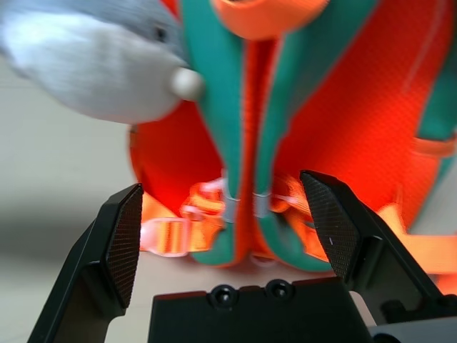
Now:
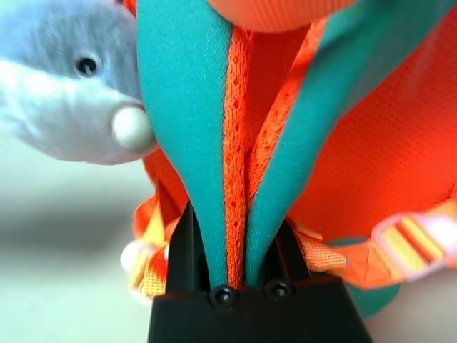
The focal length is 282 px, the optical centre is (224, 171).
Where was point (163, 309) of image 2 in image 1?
on the gripper
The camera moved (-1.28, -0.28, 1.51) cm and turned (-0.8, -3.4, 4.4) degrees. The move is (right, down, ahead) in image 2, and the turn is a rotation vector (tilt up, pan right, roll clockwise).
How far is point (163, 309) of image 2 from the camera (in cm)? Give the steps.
Match in image 1: it moves with the camera, so can't triangulate
Depth by eye ≈ 6.6 cm
